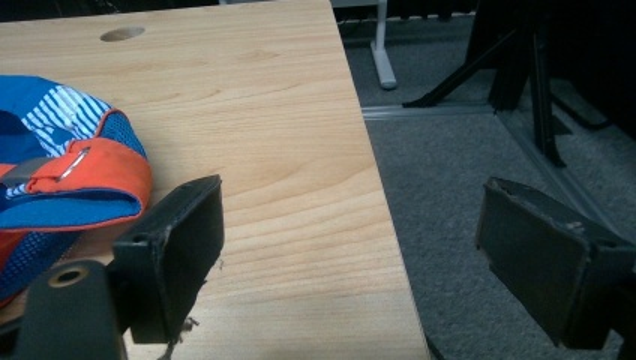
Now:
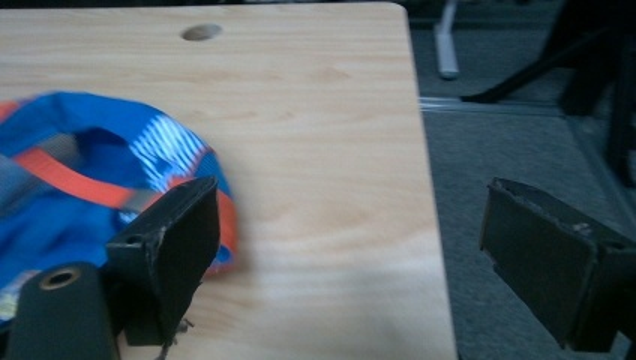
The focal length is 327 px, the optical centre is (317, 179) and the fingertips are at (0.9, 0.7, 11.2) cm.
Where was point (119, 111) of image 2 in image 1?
[9, 87]
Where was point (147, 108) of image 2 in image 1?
[44, 81]
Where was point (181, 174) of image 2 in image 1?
[82, 139]
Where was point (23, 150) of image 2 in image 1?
out of view
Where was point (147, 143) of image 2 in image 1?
[43, 113]
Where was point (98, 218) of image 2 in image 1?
out of view
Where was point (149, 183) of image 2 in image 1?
[43, 155]
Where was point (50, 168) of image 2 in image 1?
out of view
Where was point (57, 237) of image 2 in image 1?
out of view
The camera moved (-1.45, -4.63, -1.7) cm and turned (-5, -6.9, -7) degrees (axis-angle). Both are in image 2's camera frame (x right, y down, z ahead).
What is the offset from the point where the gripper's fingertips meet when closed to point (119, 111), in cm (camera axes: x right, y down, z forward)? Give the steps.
Same point in image 1: (9, 87)
Lens distortion: small
Without the rotation = (9, 87) rotated by (5, 6.9, 7) degrees = (82, 33)
Shift in y = 33 - 111 = -78 px
Pixels from centre = 33 - 179 = -146 px
Depth = (focal length * move down - pixels from centre * move ahead) / shift = (327 * (-4.63) - (-146) * (-1.7)) / (-78) = (-1514.01 - 248.2) / (-78) = -1762.21 / (-78) = 22.6 cm
Right of the camera = (x - centre x) * depth / focal length = (119 - 317) * 22.6 / 327 = -13.7 cm
Down from the camera = (y - centre y) * depth / focal length = (111 - 179) * 22.6 / 327 = -4.7 cm
From the fingertips = (right, down, depth) - fingertips = (-13.7, -4.7, 22.6) - (0.9, 0.7, 11.2) = (-14.6, -5.4, 11.4) cm
Between the fingers? no
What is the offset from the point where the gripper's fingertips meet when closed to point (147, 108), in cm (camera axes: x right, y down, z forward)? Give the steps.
Same point in image 1: (44, 81)
Lens distortion: small
Without the rotation = (44, 81) rotated by (5, 6.9, 7) degrees = (112, 30)
Shift in y = 30 - 108 = -78 px
Pixels from centre = 30 - 179 = -149 px
Depth = (focal length * move down - pixels from centre * move ahead) / shift = (327 * (-4.63) - (-149) * (-1.7)) / (-78) = (-1514.01 - 253.3) / (-78) = -1767.31 / (-78) = 22.7 cm
Right of the camera = (x - centre x) * depth / focal length = (147 - 317) * 22.7 / 327 = -11.8 cm
Down from the camera = (y - centre y) * depth / focal length = (108 - 179) * 22.7 / 327 = -4.9 cm
From the fingertips = (right, down, depth) - fingertips = (-11.8, -4.9, 22.7) - (0.9, 0.7, 11.2) = (-12.7, -5.6, 11.5) cm
Between the fingers? no
